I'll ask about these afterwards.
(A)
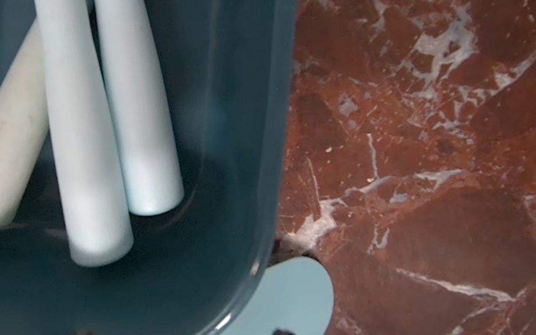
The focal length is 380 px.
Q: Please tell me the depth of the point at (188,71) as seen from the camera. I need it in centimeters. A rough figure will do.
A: around 16 cm
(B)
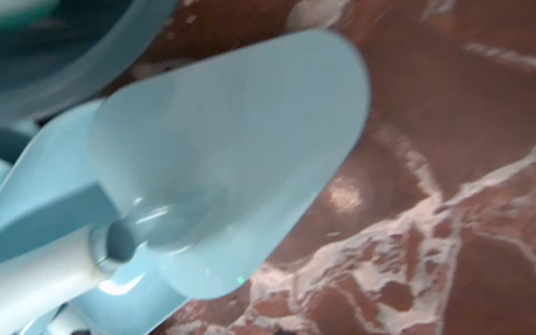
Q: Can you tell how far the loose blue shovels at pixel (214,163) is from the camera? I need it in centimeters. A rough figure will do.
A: around 11 cm
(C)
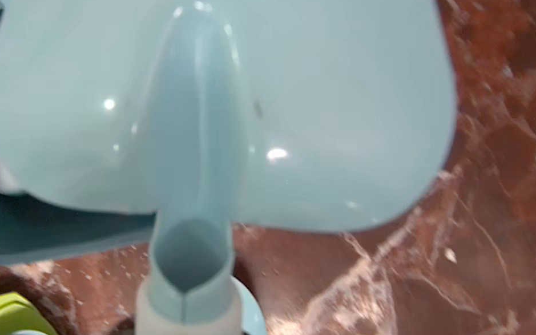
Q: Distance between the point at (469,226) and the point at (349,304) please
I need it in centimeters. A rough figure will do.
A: around 9 cm
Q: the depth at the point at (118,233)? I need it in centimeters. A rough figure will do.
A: around 18 cm
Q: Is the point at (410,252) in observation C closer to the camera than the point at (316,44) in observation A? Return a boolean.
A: false
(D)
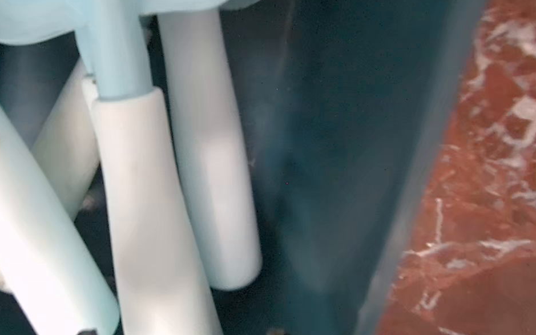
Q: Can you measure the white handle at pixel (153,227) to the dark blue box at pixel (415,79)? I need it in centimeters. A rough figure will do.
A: around 7 cm
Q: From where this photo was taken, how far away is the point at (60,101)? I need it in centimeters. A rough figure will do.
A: around 11 cm
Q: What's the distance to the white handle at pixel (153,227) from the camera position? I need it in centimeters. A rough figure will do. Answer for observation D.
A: around 10 cm
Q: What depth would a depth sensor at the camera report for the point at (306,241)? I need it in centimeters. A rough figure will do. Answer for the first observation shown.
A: around 20 cm
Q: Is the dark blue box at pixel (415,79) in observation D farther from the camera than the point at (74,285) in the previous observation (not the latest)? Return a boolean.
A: false
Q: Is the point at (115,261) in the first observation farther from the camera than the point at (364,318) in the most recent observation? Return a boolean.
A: true
